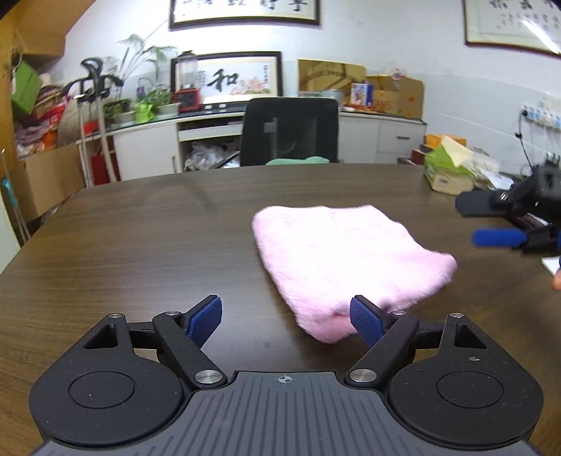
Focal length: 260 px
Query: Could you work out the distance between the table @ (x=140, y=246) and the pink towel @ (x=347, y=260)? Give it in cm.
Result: 24.6
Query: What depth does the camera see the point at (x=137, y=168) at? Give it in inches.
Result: 53.4
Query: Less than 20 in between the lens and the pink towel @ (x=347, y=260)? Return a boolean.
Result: true
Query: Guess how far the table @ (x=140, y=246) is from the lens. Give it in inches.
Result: 11.5
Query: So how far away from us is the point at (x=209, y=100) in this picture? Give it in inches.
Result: 67.5
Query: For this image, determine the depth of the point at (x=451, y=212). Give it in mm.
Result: 393
